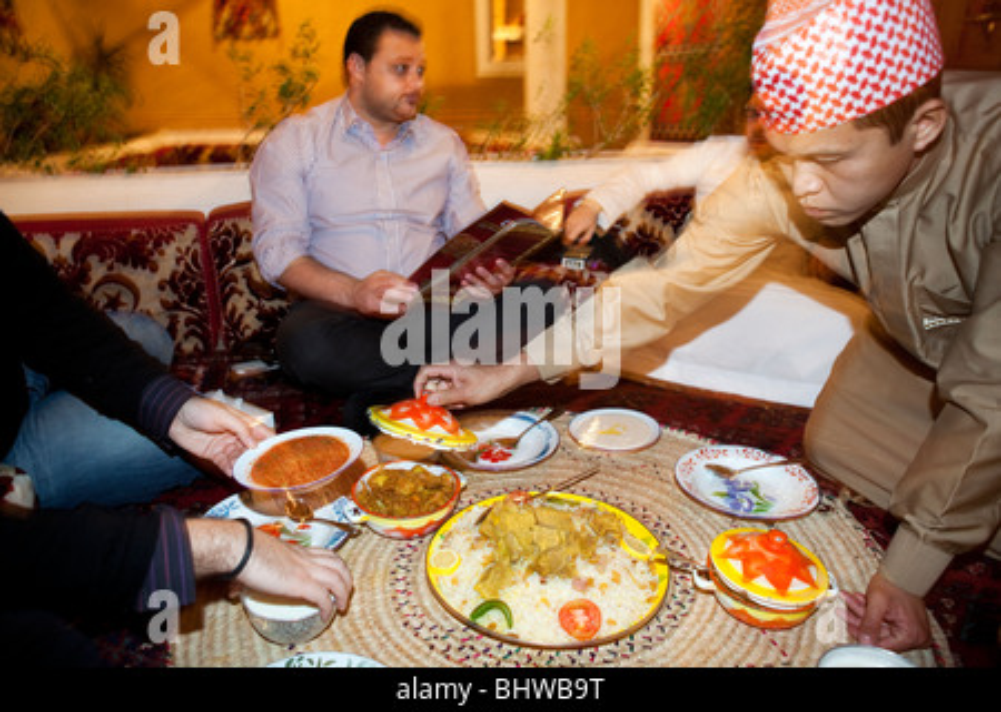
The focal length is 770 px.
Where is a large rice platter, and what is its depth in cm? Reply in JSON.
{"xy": [548, 570], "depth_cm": 105.3}
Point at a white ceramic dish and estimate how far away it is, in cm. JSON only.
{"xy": [748, 486], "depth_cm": 128.9}
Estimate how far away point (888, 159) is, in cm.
112.0
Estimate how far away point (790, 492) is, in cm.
127.0
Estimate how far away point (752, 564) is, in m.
1.00
